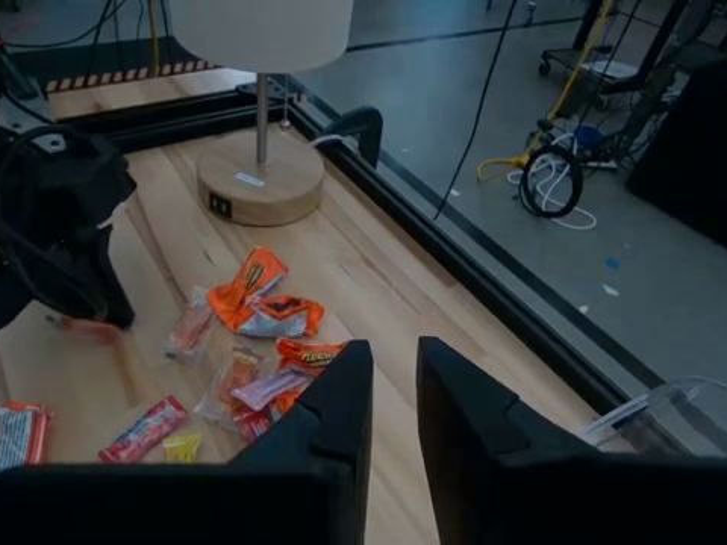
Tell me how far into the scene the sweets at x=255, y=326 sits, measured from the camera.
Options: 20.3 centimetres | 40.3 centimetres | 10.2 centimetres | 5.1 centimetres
40.3 centimetres
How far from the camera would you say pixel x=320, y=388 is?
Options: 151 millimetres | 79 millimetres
79 millimetres
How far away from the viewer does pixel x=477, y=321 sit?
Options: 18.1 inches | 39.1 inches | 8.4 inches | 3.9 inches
18.1 inches
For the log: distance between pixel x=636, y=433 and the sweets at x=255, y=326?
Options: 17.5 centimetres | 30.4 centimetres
30.4 centimetres
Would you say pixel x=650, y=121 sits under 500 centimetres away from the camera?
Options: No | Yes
Yes
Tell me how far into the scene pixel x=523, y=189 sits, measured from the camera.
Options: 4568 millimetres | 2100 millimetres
2100 millimetres
